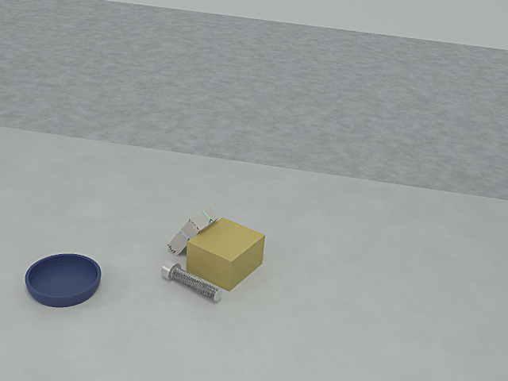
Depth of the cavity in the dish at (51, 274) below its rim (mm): 14 millimetres
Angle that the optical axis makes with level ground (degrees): 29 deg
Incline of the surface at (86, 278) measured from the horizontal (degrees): 0 deg
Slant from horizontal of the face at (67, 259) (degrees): 80 deg
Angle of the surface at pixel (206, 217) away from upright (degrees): 57 deg
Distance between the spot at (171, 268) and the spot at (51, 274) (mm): 156 millimetres
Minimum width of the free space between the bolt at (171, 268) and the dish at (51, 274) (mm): 77 millimetres
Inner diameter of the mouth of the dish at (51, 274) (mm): 85 millimetres
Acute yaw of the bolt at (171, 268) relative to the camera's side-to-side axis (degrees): 37 deg
